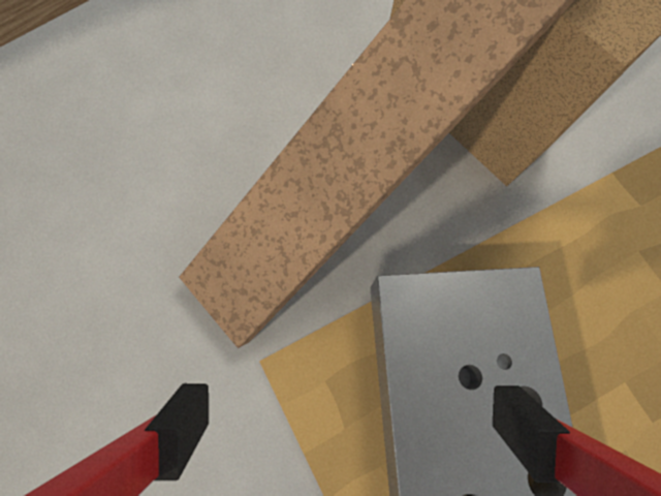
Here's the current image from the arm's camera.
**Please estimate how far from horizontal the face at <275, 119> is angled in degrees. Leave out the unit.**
0

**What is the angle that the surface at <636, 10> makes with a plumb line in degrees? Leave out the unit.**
90

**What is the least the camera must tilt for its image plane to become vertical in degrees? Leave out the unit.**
73

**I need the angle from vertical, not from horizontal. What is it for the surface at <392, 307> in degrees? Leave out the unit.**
90

